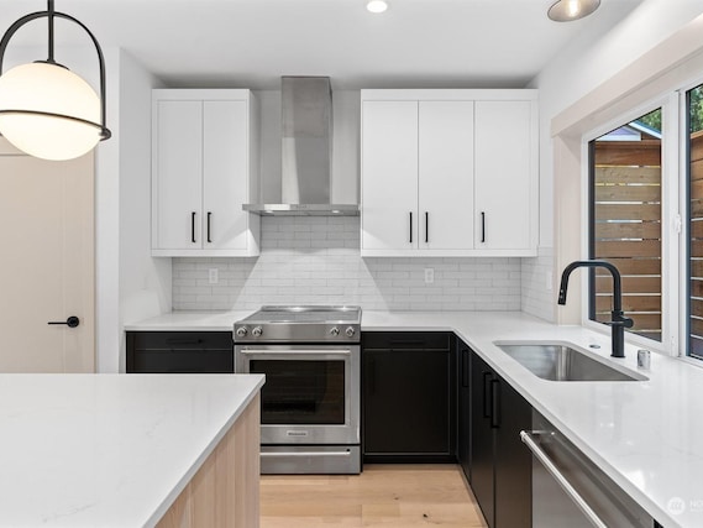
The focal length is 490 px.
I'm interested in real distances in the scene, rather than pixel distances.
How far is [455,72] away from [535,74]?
1.82ft

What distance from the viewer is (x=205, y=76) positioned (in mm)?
3319

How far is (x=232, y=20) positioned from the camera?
2.54m

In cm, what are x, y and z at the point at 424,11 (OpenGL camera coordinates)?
(36, 125, -242)

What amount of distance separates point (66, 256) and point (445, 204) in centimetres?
233

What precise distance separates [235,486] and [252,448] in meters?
0.20

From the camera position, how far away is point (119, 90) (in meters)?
2.85

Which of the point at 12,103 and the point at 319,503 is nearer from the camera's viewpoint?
the point at 12,103

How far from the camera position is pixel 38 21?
2.56 m

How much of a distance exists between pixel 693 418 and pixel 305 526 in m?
1.82

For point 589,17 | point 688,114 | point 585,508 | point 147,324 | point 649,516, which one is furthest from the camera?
point 147,324

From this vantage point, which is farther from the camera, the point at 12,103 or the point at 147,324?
the point at 147,324

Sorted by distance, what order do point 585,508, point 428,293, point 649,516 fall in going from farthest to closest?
point 428,293 > point 585,508 > point 649,516

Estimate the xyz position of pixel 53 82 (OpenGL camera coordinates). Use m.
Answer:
(-0.72, 0.44, -1.21)

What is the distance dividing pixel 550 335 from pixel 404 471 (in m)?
1.20

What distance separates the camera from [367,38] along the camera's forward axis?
108 inches

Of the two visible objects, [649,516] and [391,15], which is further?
[391,15]

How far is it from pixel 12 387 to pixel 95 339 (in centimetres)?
142

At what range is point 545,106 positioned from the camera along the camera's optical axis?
3084 mm

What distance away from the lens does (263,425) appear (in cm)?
295

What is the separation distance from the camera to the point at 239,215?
330cm

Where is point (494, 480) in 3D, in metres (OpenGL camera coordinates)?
(0.62, -0.93, -2.10)

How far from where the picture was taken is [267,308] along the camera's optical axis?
360 cm
